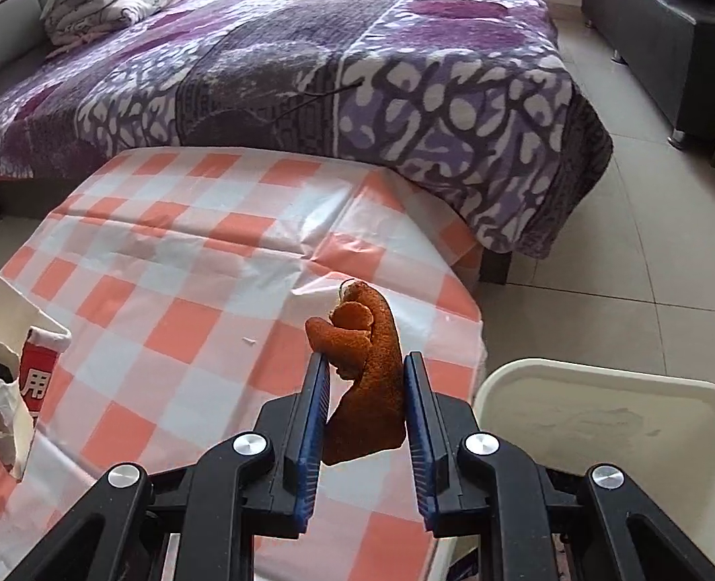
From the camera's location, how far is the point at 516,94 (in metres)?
0.397

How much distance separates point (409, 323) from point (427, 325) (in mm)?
14

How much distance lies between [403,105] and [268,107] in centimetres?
18.0

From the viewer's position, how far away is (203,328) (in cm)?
32.7

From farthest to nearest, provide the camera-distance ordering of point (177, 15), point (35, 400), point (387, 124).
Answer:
point (177, 15) → point (387, 124) → point (35, 400)

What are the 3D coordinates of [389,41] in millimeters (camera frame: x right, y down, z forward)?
(42, -337, 489)

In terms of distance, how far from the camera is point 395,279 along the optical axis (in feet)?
1.154

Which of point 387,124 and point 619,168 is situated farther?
point 619,168

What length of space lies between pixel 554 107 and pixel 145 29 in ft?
4.563

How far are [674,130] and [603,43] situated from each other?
3.237ft

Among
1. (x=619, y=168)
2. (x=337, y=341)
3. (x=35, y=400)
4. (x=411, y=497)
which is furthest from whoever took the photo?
(x=619, y=168)

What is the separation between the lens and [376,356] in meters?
0.108

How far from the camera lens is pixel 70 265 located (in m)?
0.405

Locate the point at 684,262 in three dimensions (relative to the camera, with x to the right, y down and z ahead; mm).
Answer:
(627, -43, 615)

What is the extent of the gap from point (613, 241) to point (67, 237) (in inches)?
35.02

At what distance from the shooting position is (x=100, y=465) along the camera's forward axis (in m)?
0.253

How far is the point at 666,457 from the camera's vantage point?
0.917ft

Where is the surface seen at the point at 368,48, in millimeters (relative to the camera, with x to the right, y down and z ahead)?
(12, -312, 471)

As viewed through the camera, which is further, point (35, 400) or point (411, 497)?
point (411, 497)

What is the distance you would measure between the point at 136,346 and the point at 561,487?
34.5 centimetres

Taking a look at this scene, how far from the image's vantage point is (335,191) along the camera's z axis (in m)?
0.425

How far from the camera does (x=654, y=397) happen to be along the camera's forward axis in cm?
24.6

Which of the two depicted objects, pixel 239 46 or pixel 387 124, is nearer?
pixel 387 124
